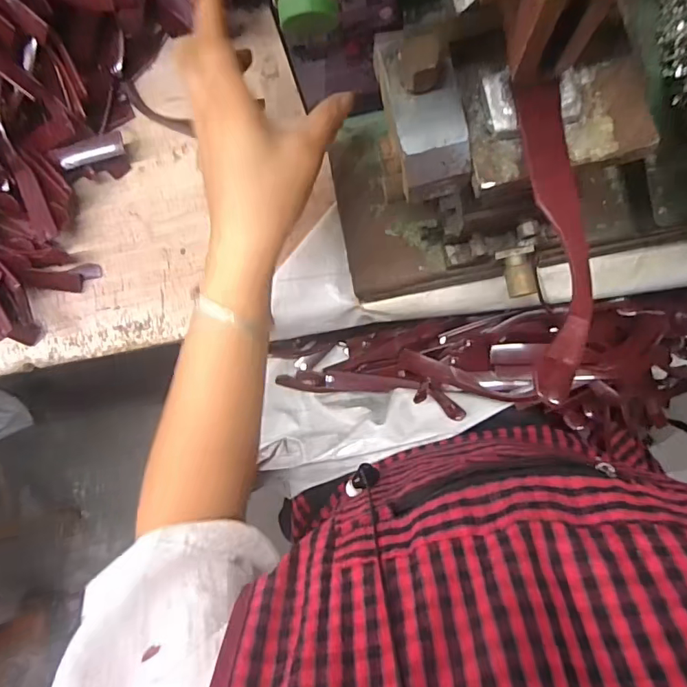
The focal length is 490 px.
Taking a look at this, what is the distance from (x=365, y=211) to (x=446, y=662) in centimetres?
30.3

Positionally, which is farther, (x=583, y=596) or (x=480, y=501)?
(x=480, y=501)

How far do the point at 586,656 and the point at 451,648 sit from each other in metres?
0.056

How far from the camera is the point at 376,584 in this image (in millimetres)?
246

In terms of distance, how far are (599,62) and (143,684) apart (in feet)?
1.215

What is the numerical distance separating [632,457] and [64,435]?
1.584 meters

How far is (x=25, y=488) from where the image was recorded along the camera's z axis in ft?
5.192

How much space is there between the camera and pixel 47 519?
1.676m

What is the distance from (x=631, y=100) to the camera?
22.2 cm

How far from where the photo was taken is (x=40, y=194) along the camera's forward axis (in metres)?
0.446

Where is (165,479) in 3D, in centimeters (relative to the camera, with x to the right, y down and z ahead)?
(-12.5, 9.6, 34.4)

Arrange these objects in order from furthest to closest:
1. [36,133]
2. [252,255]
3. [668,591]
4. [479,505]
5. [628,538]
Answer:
[36,133] > [252,255] > [479,505] > [628,538] > [668,591]

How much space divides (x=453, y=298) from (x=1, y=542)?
1873 millimetres

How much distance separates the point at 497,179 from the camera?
0.227m

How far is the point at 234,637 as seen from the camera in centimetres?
23.8

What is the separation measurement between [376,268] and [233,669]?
278mm

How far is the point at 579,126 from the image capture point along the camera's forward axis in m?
0.225

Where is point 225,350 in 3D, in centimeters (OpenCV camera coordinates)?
(-7.7, 0.4, 32.0)

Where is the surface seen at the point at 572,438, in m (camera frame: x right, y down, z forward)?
(0.206, 0.086, 0.440)

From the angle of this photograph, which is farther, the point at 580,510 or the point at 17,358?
the point at 17,358

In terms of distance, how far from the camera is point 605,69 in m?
0.224

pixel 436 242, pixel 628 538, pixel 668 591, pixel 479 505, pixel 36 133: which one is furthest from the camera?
pixel 36 133
